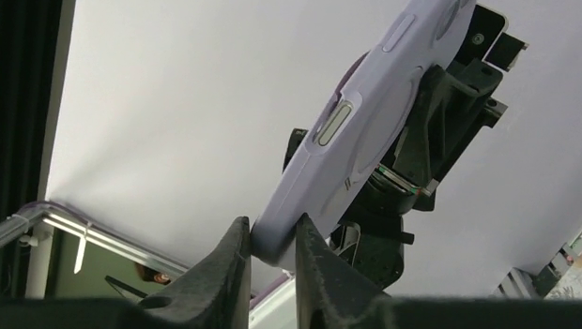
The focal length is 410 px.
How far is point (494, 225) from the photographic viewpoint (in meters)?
0.720

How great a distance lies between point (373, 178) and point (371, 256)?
78 millimetres

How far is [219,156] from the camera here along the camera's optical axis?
0.765 metres

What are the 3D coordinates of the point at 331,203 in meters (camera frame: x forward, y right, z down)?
(0.169, 0.017, 0.016)

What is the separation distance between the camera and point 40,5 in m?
2.044

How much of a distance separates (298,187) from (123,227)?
822 mm

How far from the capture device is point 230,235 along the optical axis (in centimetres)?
11.8

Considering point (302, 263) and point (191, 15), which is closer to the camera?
point (302, 263)

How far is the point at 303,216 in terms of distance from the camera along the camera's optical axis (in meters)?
0.140

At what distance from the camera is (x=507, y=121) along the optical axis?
2.152ft

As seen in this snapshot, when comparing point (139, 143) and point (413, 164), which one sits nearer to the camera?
point (413, 164)

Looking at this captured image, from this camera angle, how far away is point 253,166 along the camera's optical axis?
0.760 metres

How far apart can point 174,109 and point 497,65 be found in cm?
57.6

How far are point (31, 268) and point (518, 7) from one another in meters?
3.409

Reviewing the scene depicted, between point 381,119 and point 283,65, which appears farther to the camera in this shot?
point 283,65

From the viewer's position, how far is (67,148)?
819 millimetres

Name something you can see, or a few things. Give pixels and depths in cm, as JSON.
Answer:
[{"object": "case", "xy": [382, 106], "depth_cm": 15.6}]

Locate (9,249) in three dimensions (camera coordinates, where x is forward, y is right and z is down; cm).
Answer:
(271.9, -196.1, 59.6)
